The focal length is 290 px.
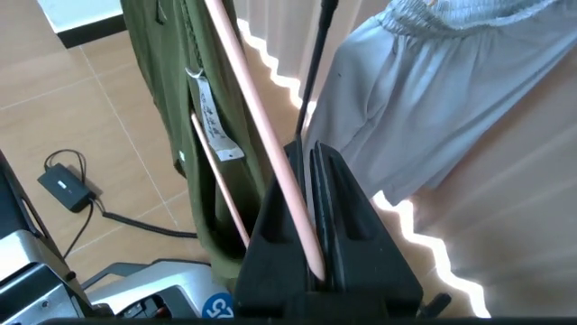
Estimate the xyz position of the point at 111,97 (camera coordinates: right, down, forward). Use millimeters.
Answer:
(-825, -317, 1373)

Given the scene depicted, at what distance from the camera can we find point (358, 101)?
1.253 feet

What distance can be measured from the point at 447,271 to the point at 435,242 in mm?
114

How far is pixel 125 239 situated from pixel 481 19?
121.1 cm

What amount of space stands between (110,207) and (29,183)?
14.02 inches

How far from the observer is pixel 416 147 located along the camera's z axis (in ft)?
1.88

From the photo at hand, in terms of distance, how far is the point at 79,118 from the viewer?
1312 mm

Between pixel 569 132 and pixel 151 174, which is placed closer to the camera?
pixel 569 132

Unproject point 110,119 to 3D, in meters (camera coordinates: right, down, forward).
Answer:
(-0.796, -0.202, 1.319)

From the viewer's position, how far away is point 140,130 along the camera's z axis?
4.281ft

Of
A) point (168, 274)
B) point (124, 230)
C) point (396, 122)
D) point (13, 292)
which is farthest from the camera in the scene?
point (124, 230)

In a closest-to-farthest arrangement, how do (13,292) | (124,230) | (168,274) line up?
1. (13,292)
2. (168,274)
3. (124,230)

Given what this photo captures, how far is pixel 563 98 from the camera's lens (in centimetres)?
53.1

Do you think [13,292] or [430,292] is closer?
[13,292]

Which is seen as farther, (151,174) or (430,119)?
(151,174)

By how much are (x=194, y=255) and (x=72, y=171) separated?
0.64 metres

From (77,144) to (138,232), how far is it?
19.93 inches

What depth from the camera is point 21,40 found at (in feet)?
4.90

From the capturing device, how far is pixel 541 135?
599mm

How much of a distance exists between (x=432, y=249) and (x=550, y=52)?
88.1 centimetres

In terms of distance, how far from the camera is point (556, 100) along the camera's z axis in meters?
0.54

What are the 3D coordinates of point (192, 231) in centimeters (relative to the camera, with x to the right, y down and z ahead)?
(-35.8, 25.8, 112.0)

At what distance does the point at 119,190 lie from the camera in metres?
1.18
